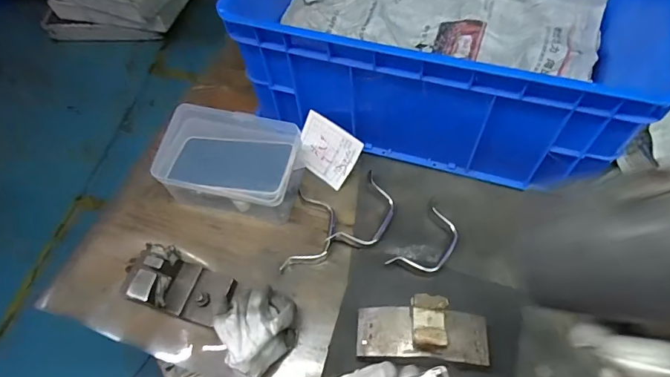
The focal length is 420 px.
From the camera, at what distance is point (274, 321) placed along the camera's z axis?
464 millimetres

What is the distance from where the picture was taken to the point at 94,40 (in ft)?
6.743

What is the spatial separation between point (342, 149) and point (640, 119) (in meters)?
0.351

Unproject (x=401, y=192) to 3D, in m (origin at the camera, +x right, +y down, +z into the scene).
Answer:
(0.094, 0.006, 0.599)

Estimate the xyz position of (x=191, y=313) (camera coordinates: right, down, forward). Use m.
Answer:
(-0.171, 0.149, 0.512)

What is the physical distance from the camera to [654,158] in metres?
0.600

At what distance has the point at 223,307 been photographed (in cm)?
47.2

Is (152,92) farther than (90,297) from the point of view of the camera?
Yes

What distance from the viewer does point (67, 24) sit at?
6.869ft

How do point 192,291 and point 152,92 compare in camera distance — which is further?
point 152,92

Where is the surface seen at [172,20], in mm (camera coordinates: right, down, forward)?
(-757, -785, 1987)

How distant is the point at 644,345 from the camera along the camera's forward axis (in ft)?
0.653

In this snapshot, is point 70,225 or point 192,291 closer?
point 192,291

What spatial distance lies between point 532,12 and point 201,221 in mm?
622

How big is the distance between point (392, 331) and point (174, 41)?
200.5 cm

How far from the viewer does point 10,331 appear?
4.555 ft

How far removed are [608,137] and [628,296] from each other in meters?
0.360

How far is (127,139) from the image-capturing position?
66.09 inches

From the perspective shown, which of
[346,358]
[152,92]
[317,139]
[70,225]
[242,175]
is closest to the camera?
[346,358]

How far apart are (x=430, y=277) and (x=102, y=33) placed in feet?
6.974

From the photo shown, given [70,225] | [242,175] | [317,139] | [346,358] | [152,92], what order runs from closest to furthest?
[346,358], [242,175], [317,139], [70,225], [152,92]

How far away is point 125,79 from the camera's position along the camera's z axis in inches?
75.76

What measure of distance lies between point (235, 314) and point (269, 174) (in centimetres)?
17.5
